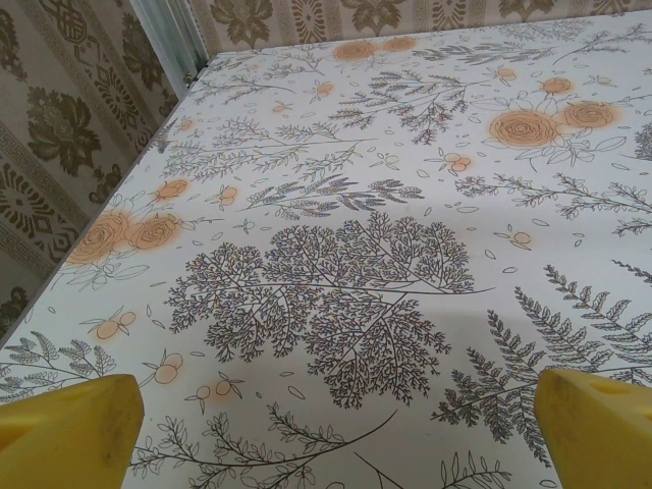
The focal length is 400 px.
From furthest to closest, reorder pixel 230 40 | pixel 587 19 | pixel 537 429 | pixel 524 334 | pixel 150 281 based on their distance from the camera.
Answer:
pixel 230 40 → pixel 587 19 → pixel 150 281 → pixel 524 334 → pixel 537 429

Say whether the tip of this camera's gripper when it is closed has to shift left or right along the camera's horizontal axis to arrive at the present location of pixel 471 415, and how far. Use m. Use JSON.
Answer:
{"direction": "right", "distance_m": 0.052}

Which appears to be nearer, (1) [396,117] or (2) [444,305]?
(2) [444,305]

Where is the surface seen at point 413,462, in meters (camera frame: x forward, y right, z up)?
(0.142, 0.030, -0.078)

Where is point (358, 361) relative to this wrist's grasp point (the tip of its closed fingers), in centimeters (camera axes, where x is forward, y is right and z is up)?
(7.7, 1.1, -1.6)

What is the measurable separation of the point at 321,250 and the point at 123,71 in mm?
311

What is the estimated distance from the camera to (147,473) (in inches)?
6.13

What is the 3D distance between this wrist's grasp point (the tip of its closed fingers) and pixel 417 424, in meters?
0.07

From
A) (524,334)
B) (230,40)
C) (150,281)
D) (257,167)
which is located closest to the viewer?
(524,334)

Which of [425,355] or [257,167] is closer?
[425,355]

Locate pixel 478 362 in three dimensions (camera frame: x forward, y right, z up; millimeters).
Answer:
(162, 61, -48)

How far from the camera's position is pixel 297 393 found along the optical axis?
166 millimetres

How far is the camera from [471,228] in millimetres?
206

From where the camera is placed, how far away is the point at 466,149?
0.25m

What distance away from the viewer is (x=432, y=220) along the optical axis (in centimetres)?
21.5

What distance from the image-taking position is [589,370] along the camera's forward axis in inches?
5.98

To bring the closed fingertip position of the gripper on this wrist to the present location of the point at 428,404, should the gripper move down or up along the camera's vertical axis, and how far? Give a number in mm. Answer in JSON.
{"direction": "down", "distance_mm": 28}

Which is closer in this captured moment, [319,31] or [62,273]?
[62,273]

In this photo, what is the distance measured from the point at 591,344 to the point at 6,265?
1.179ft

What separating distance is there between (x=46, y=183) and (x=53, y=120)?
5.2 cm

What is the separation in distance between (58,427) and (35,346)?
175mm

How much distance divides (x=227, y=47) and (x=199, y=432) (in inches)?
16.67

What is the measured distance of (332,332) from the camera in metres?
0.18

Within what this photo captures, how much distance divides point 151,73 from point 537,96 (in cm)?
37.4

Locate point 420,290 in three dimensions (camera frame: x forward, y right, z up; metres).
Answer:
(0.188, 0.043, -0.022)

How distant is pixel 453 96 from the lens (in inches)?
11.31

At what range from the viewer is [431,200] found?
0.22 metres
